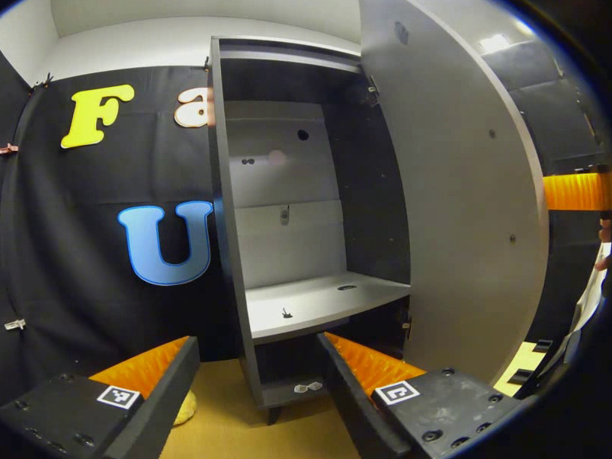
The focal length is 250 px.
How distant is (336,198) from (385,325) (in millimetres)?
448

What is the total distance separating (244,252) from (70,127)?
2.835 ft

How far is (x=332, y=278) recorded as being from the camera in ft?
2.243

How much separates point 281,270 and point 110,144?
775 millimetres

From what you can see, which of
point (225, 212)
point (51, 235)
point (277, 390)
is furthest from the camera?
point (51, 235)

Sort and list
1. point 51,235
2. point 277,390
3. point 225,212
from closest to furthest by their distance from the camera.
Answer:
1. point 225,212
2. point 277,390
3. point 51,235

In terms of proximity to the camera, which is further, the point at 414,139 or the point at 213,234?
the point at 213,234

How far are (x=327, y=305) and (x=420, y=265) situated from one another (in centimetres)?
21.6

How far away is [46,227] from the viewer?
0.465 meters

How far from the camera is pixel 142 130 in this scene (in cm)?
67.0

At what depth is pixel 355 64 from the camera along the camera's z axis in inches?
18.89

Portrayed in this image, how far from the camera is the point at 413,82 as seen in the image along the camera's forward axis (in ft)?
1.214

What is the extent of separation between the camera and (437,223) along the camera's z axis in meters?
0.426

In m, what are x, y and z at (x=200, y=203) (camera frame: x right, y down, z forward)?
(-0.352, -0.099, 0.763)

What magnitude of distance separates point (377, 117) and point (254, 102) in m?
0.401

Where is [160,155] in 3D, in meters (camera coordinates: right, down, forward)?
(-0.496, -0.297, 0.703)

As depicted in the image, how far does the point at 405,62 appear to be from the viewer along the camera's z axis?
0.361 meters

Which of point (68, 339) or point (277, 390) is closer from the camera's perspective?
point (277, 390)

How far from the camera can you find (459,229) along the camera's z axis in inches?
14.95

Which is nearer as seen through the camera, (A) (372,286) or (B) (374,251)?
(A) (372,286)

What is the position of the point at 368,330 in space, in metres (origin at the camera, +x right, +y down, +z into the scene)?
(0.199, 0.333, 0.654)

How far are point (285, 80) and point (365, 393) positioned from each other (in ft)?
2.221

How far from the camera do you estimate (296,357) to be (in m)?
0.567
